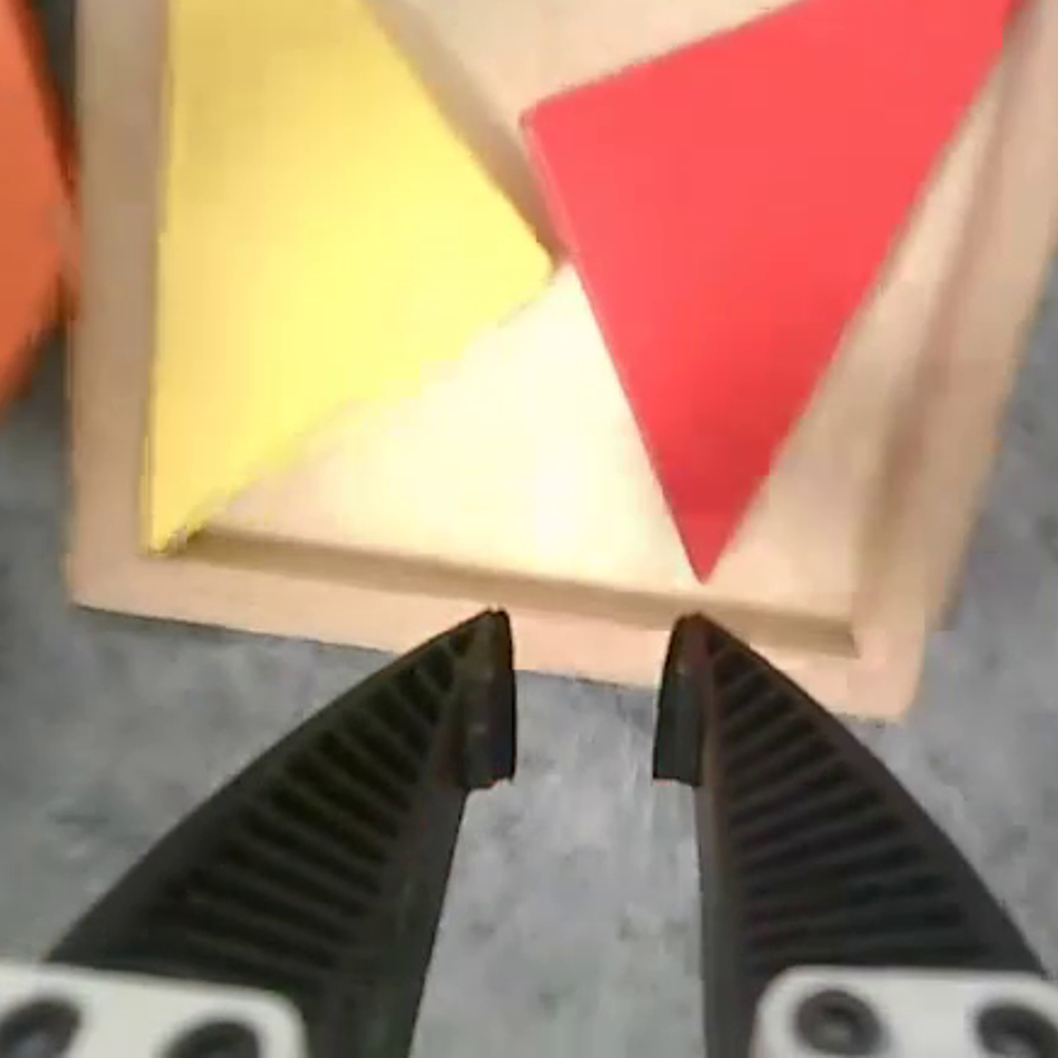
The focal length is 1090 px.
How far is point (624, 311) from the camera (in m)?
0.145
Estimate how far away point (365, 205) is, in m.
0.138
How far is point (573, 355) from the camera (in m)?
0.152
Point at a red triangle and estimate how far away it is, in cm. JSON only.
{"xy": [770, 209], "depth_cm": 14.1}
